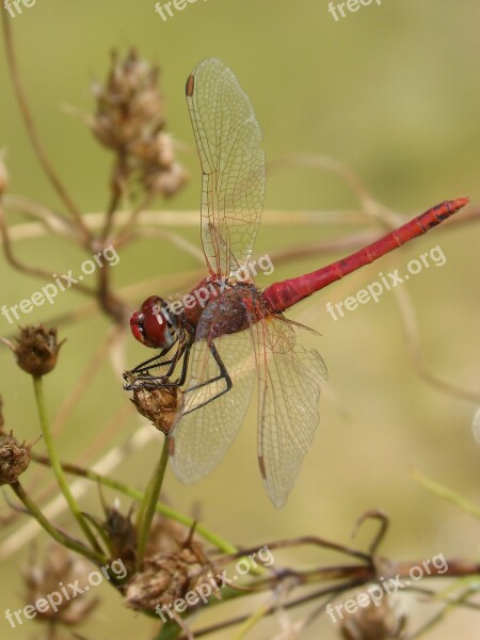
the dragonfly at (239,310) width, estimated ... 5 centimeters
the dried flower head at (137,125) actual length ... 2 centimeters
